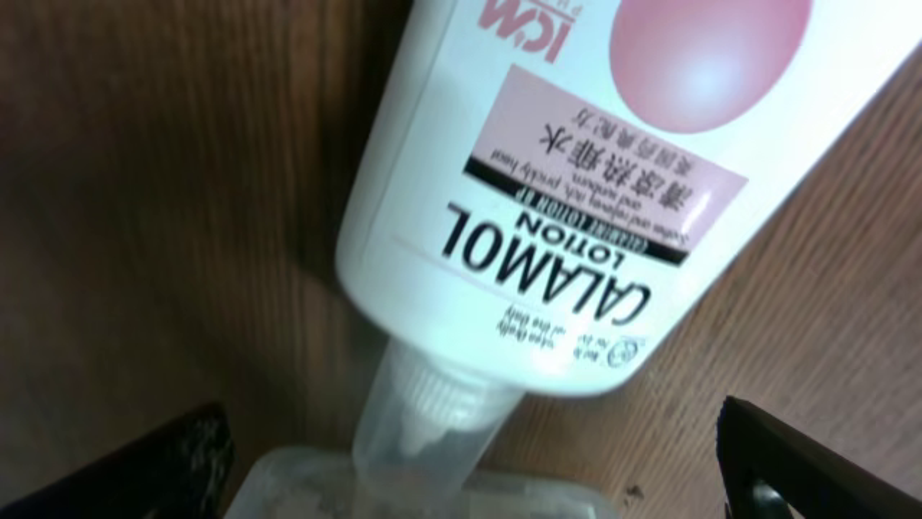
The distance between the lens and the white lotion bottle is 6.3cm.
